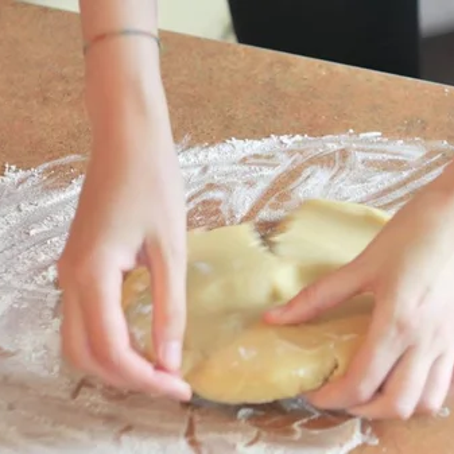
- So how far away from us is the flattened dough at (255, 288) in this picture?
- 1047 millimetres
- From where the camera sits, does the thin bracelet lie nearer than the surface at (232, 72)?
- yes
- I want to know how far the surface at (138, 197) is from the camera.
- 1008 millimetres
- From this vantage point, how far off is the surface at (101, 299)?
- 977 millimetres
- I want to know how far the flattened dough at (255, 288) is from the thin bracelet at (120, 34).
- 224 millimetres
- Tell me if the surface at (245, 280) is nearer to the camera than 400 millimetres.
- no
